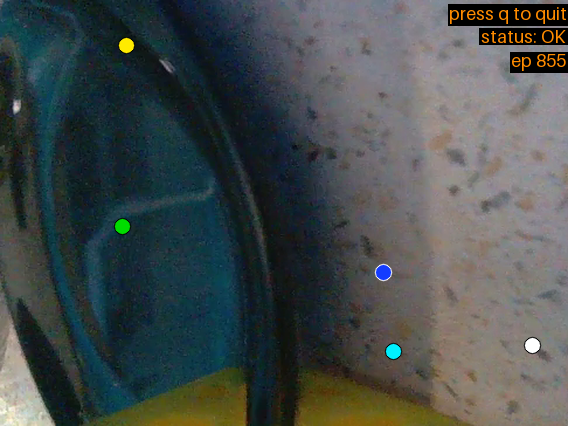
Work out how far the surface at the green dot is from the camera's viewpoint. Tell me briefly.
Around 121 millimetres.
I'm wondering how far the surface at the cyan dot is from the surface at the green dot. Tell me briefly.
Close to 78 millimetres.
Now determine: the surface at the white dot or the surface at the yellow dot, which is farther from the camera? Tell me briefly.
The surface at the yellow dot, I'd say.
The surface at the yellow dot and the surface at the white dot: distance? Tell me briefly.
That's roughly 92 millimetres.
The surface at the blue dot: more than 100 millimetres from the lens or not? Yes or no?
No.
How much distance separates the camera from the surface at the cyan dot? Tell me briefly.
78 millimetres or so.
